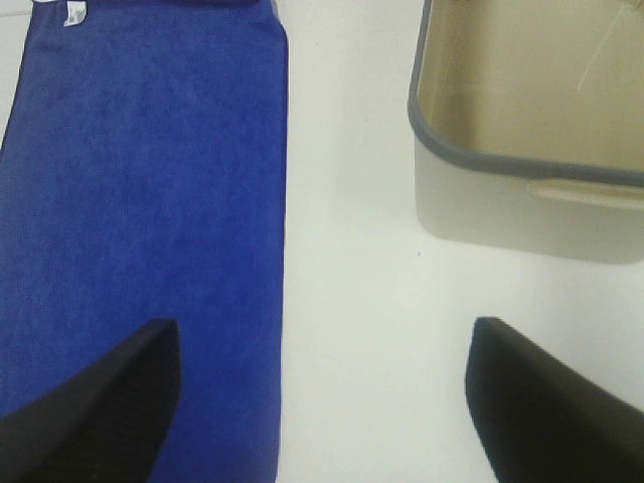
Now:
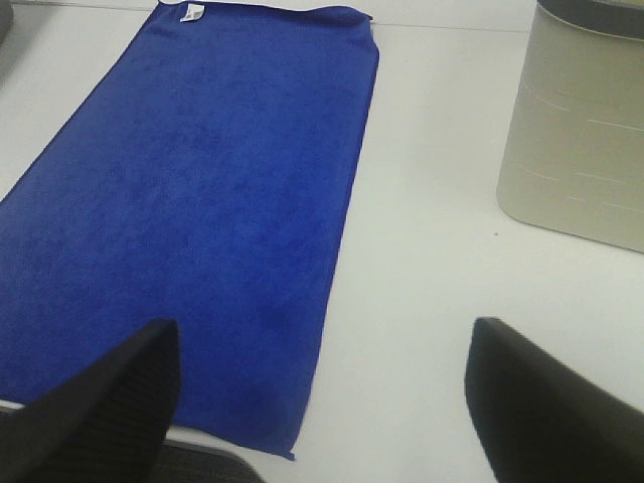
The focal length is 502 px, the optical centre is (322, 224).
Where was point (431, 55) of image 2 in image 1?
[340, 32]
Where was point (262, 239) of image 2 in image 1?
[212, 299]
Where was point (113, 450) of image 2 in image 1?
on the gripper
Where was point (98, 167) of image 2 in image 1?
[38, 244]
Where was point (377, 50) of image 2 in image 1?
[285, 35]
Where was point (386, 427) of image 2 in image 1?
[343, 459]
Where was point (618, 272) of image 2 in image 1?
[522, 275]
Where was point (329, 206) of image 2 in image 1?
[266, 250]
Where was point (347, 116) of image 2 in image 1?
[266, 133]
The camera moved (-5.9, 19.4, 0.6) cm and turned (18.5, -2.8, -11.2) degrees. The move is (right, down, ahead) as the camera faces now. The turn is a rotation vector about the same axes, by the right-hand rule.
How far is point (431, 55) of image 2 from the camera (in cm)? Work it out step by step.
In image 1: (340, 32)
Lens distortion: small
Without the rotation = (340, 32) rotated by (-18.5, 2.8, 11.2) degrees = (382, 210)
Parallax in y = 210 - 55 = 155 px
Pixels from centre = 210 - 224 = -14 px
Depth = (focal length * move down - pixels from centre * move ahead) / parallax = (502 * 19.4 - (-14) * 0.6) / 155 = (9738.8 - (-8.4)) / 155 = 9747.2 / 155 = 62.9 cm
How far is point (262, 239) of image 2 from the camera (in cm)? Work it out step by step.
In image 1: (212, 299)
Lens distortion: small
Without the rotation = (212, 299) rotated by (-18.5, 2.8, 11.2) degrees = (197, 453)
Parallax in y = 453 - 239 = 214 px
Pixels from centre = 453 - 224 = 229 px
Depth = (focal length * move down - pixels from centre * move ahead) / parallax = (502 * 19.4 - 229 * 0.6) / 214 = (9738.8 - 137.4) / 214 = 9601.4 / 214 = 44.9 cm
